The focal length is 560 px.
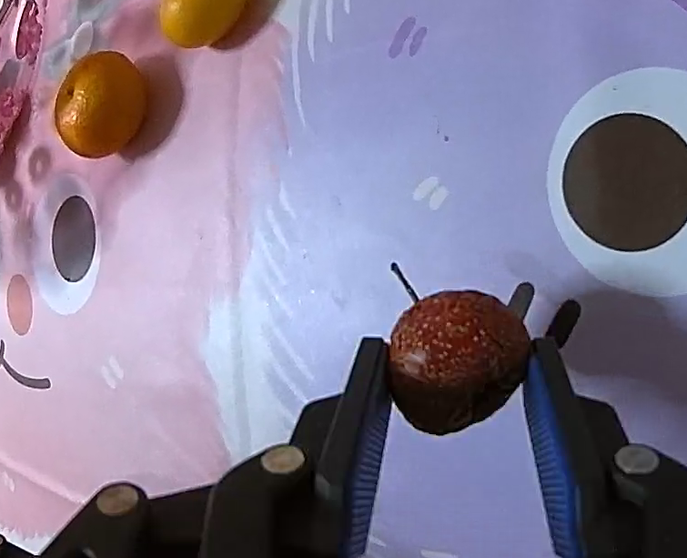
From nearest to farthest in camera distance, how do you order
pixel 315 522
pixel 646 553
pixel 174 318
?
pixel 646 553
pixel 315 522
pixel 174 318

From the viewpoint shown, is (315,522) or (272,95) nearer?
(315,522)

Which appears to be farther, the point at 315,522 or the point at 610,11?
the point at 610,11

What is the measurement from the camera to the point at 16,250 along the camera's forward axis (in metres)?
0.287

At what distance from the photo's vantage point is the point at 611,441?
0.269 ft

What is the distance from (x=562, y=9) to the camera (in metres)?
0.148

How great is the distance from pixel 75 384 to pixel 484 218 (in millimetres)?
219

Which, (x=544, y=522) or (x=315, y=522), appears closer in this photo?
(x=315, y=522)

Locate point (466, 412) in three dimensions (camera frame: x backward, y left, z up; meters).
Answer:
(-0.114, -0.025, -0.029)

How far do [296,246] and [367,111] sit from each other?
5.2 cm

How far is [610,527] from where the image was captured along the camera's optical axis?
0.067 m

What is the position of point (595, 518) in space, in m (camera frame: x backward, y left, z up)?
(-0.068, -0.034, -0.035)

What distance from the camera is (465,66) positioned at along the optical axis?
164mm

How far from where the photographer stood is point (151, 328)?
9.06 inches

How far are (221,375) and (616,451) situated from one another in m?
0.161

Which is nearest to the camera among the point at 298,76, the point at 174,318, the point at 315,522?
the point at 315,522

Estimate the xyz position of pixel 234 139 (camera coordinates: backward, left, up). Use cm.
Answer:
(-20.7, 4.3, 5.2)

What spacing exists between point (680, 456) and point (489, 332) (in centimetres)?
8.4

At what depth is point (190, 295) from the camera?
0.218m

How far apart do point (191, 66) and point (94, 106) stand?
0.148 feet

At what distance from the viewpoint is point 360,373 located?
110mm

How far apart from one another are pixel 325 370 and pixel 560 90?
11.9 cm

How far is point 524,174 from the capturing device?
0.157 meters
